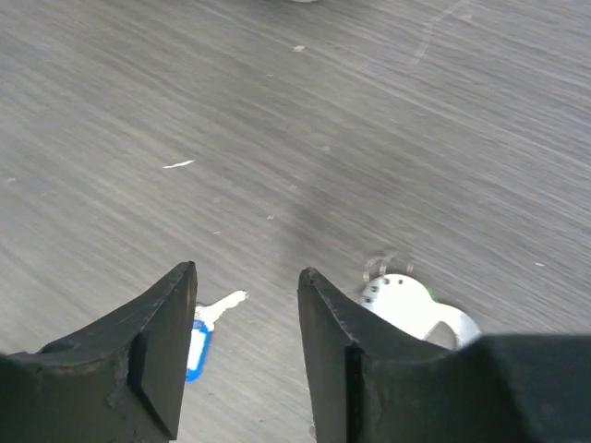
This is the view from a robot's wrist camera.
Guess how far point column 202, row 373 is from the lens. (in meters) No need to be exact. 0.30 meters.
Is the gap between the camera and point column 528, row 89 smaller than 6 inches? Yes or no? No.
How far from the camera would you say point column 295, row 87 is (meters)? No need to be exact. 0.29 meters.
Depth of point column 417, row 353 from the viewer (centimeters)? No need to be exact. 7 centimeters.
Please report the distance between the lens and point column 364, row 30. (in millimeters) 284 millimeters.
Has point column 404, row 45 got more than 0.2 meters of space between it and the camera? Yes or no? Yes.
